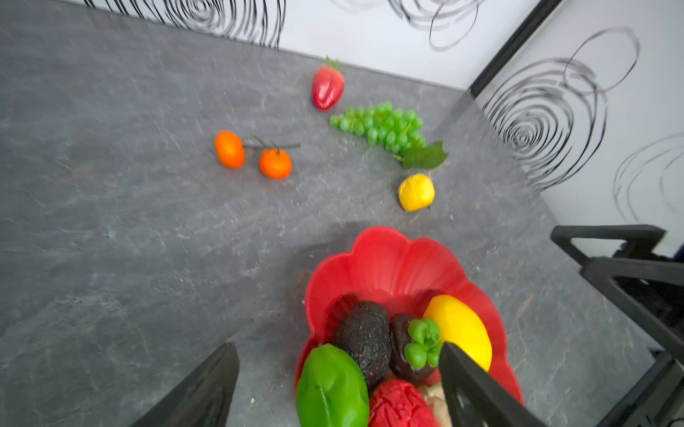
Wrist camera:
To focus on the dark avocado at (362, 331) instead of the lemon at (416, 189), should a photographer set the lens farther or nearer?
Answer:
nearer
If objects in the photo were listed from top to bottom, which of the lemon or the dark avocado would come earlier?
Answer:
the lemon
